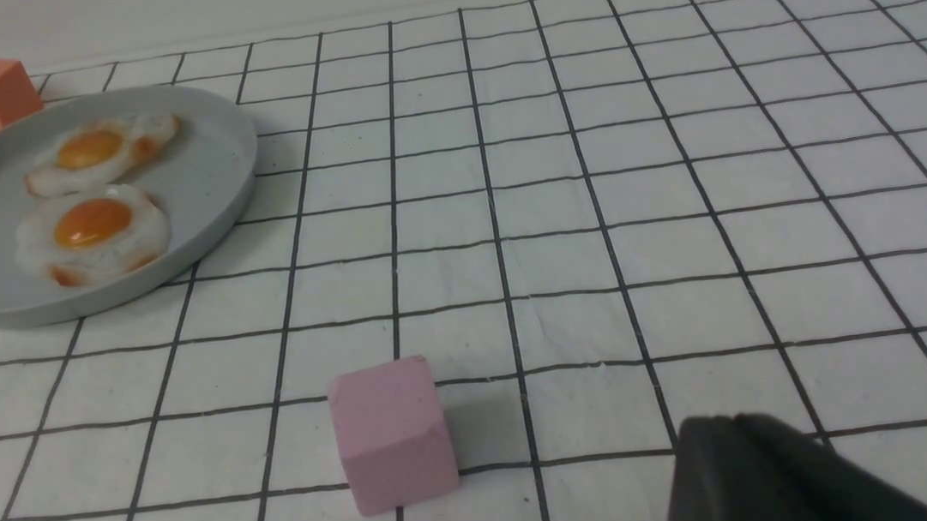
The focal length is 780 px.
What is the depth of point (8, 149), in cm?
45.5
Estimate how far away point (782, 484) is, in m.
0.091
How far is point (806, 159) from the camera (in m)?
0.367
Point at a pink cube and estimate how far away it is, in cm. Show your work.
Position in the image: (389, 431)
Opposite edges: (373, 367), (410, 503)
Size in the image = √((410 - 373)² + (503 - 367)²) = 141 px
Actual size ≈ 4.7 cm
Distance from the camera = focal length · actual size / size in the image = 780 · 4.7 / 141 = 26.0 cm
